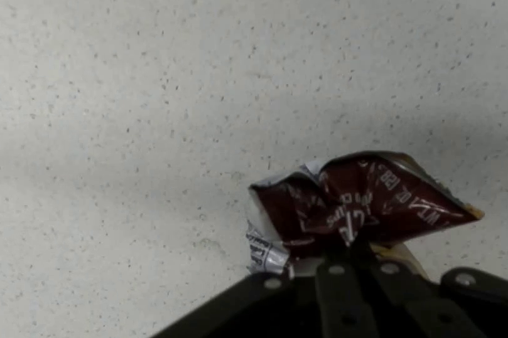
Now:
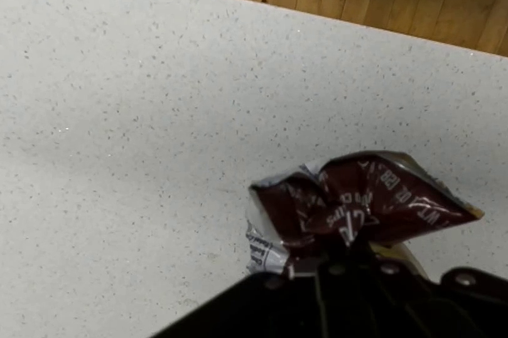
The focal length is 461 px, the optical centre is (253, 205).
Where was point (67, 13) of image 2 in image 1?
out of view
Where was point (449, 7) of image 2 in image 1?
out of view
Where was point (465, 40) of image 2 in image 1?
out of view
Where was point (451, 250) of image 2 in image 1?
out of view
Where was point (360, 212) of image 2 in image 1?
moved
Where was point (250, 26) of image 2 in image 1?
out of view
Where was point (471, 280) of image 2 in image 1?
on the gripper
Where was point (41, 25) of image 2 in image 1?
out of view
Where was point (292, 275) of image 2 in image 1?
on the gripper
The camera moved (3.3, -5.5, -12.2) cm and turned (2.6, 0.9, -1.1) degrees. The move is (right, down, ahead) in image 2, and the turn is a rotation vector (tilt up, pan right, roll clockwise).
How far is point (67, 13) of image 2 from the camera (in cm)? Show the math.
Same point in image 1: out of view, so can't triangulate
Estimated depth ≈ 36.4 cm
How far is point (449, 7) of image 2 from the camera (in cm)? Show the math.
Same point in image 1: out of view, so can't triangulate
Estimated depth ≈ 113.9 cm
